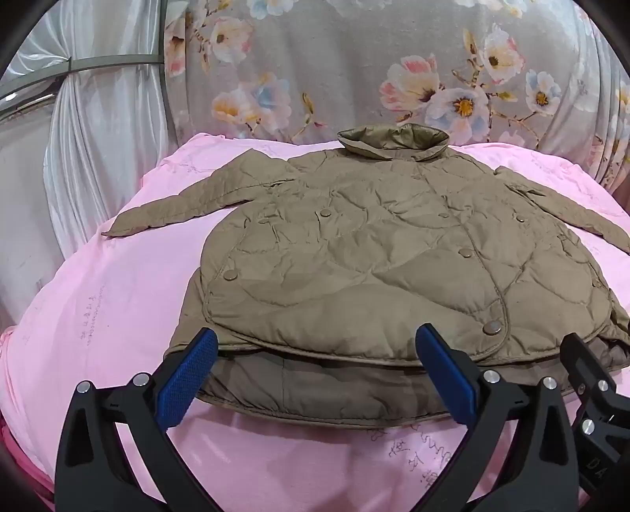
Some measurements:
If you measured straight from the pink sheet @ <118, 299> to the grey floral fabric @ <354, 59> with a ruler, what would you get? Give it in mm. A rough figure will do.
Answer: I'd say 733 millimeters.
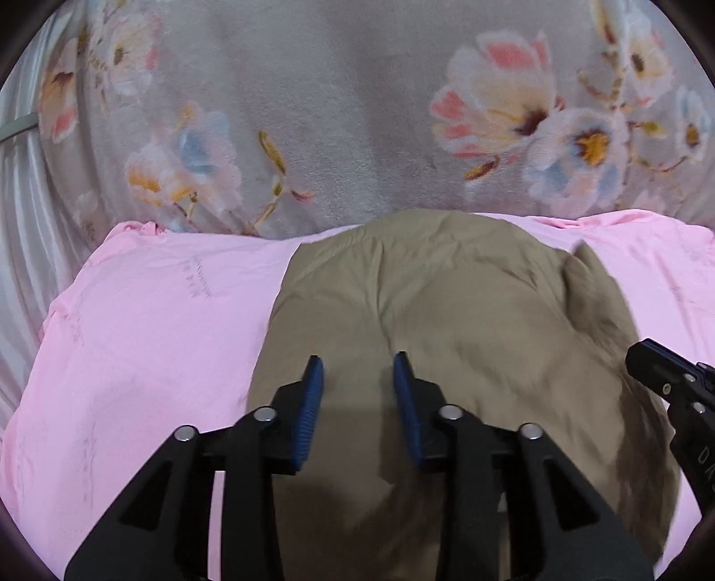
If you measured straight from the pink sheet @ <148, 322> to point <432, 129> with a ruler, what would you get? Give it in mm. A rough figure will do.
Answer: I'd say 414 millimeters.
